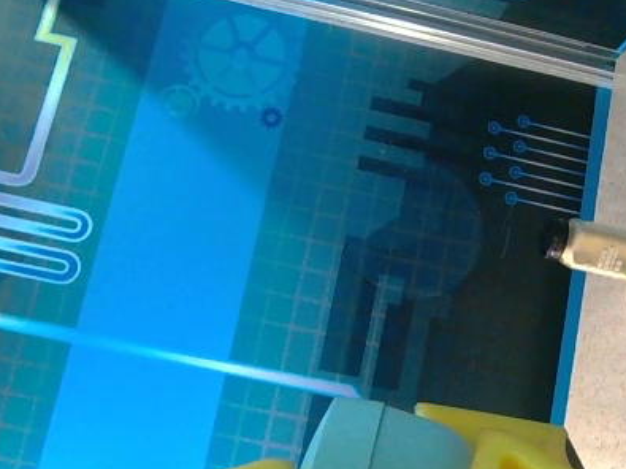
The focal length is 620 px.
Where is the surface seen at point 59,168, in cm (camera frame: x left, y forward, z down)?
(32.2, 82.3, -8.4)

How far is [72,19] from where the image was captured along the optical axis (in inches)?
34.12

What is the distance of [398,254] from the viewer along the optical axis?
0.802 metres

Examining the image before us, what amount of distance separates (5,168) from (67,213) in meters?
0.098

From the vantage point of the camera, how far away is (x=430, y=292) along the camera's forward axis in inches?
31.23

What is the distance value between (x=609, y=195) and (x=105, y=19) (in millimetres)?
693

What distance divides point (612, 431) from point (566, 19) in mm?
518

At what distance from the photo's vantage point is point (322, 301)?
79.1 cm

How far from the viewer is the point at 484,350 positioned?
78.0 centimetres

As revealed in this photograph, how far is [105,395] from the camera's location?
76.9cm

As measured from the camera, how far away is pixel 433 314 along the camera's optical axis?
0.788 metres

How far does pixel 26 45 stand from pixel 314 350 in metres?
0.554

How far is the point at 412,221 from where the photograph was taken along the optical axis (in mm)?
811

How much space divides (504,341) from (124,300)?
19.08 inches

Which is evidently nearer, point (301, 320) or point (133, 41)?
point (301, 320)

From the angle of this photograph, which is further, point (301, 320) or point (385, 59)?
point (385, 59)

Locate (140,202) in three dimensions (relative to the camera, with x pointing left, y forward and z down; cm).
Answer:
(21.9, 81.6, -4.1)

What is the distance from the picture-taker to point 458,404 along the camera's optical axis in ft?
2.519

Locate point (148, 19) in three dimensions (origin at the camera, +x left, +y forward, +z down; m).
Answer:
(0.221, 0.868, -0.290)

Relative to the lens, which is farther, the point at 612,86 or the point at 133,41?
the point at 133,41

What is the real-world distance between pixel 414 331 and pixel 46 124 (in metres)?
0.545
